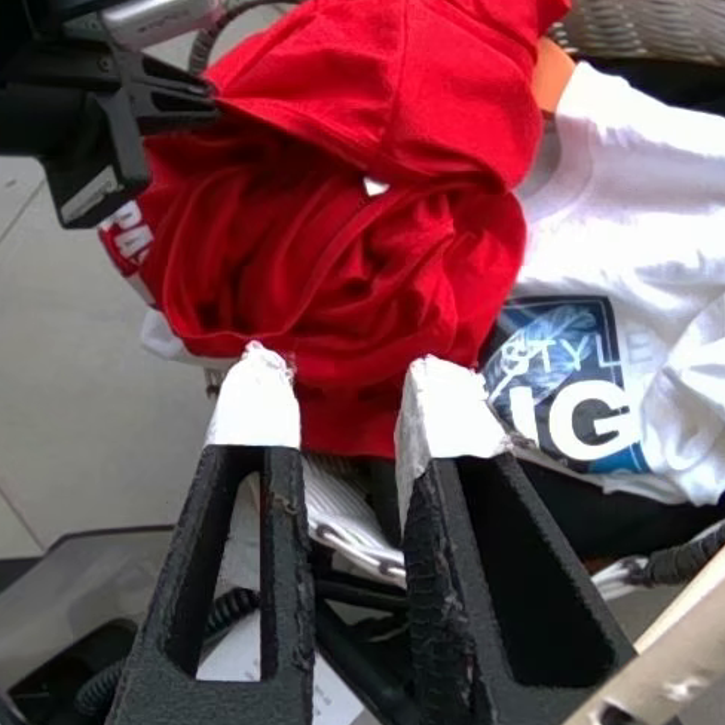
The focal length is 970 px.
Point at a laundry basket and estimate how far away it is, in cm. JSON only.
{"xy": [655, 9], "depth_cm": 51.0}
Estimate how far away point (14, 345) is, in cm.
114.0
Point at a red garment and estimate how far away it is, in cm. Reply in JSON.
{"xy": [378, 88], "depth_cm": 43.7}
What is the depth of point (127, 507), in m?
1.030
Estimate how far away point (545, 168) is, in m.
0.527
